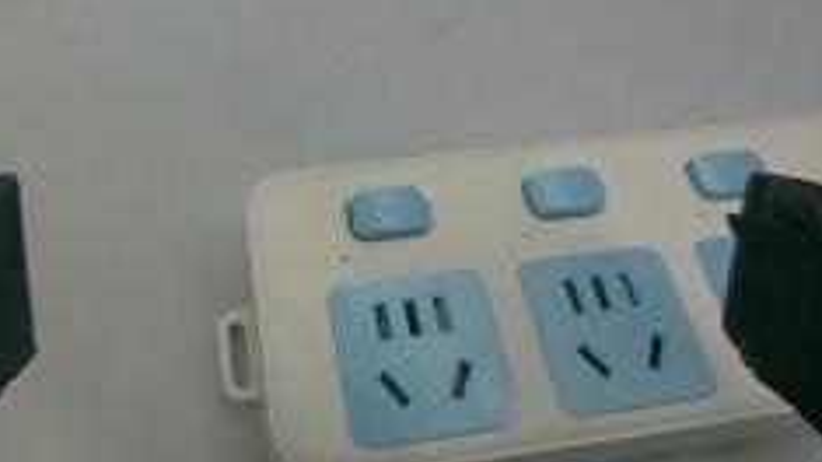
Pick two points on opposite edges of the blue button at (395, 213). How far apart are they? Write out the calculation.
Actual size ≈ 1.8 cm
Endpoints: (348, 213), (428, 213)
Size in pixels = 428 - 348 = 80 px
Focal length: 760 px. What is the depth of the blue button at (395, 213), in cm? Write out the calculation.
Depth = focal length × actual size / size in pixels = 760 × 1.8 / 80 = 17.1 cm
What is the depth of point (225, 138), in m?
0.220
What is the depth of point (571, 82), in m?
0.236
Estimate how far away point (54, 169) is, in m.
0.212
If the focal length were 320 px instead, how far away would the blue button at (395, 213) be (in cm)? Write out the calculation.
Depth = focal length × actual size / size in pixels = 320 × 1.8 / 80 = 7.2 cm
